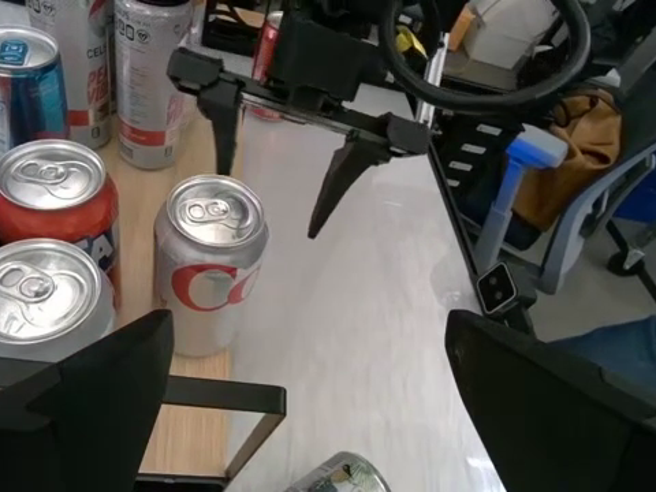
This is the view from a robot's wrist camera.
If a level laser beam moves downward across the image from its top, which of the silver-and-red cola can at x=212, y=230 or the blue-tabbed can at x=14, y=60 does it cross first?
the blue-tabbed can
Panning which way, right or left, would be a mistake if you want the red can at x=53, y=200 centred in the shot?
right
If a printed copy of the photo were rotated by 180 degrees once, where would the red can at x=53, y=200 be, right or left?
right
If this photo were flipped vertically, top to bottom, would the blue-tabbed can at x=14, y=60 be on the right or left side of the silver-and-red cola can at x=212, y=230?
left
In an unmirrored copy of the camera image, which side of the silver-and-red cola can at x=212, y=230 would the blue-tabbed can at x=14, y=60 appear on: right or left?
left
